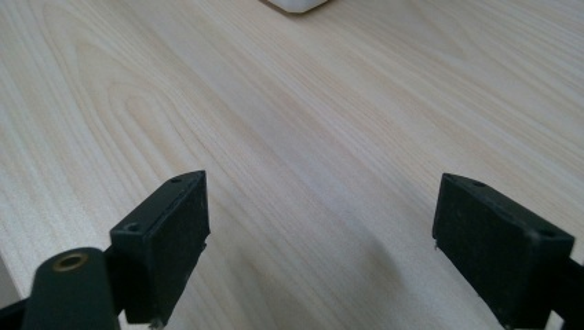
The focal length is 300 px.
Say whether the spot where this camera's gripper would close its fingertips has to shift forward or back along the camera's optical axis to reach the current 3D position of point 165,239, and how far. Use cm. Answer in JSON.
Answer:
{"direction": "back", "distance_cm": 4.6}

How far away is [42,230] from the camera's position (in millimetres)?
116

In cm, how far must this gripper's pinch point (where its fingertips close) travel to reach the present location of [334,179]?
2.5

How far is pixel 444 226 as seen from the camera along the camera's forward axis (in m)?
0.091

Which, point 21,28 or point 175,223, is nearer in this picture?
point 175,223

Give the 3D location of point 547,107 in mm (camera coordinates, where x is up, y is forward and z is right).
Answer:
(31, 164, 142)

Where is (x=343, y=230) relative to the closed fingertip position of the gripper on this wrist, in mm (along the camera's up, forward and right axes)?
(-21, 12, 13)

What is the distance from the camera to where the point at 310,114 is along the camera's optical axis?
152mm

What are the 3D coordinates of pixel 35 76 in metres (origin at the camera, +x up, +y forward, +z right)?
(0.045, 0.152, -0.131)

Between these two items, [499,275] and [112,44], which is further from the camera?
[112,44]

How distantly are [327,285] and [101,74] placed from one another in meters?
0.152

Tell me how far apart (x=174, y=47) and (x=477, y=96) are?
17.2 centimetres

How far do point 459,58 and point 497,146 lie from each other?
2.48 inches

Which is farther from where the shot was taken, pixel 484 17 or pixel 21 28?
pixel 484 17

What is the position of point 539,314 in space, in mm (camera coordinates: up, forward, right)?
(-33, 65, 54)

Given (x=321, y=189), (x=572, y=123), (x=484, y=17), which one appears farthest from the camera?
(x=484, y=17)

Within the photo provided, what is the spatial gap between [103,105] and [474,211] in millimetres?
161

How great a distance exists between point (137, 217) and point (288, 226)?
0.068 m

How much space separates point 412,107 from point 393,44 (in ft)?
0.162

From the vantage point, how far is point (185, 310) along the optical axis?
106mm

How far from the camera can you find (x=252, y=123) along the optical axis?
0.147 metres

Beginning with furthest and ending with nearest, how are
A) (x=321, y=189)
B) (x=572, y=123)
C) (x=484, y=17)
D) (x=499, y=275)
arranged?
(x=484, y=17)
(x=572, y=123)
(x=321, y=189)
(x=499, y=275)

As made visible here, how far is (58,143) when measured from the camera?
0.442ft

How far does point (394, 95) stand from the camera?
0.162m

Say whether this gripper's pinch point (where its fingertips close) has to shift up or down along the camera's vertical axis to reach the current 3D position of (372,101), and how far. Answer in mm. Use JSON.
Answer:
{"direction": "up", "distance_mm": 40}

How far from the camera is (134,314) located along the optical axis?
0.211 ft

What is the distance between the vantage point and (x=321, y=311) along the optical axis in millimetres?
109
